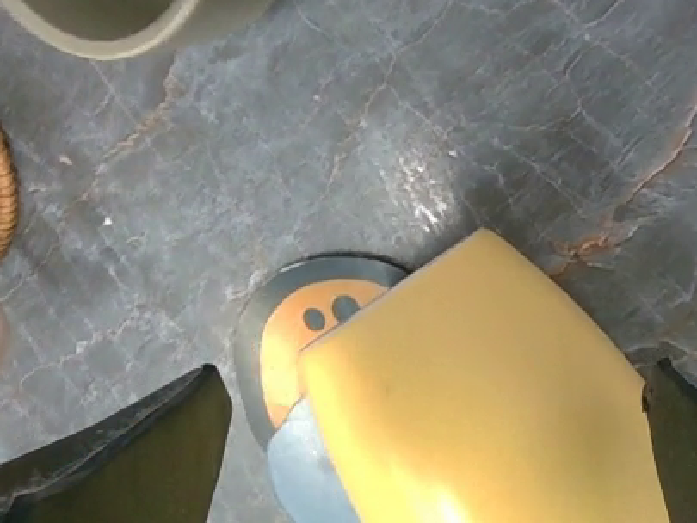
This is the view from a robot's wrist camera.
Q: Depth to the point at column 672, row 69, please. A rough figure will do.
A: 0.17m
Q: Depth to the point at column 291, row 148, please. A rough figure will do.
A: 0.23m
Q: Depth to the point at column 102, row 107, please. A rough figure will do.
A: 0.25m
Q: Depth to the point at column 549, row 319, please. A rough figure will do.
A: 0.16m
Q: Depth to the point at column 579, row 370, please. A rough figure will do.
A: 0.16m
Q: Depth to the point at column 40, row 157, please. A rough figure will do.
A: 0.27m
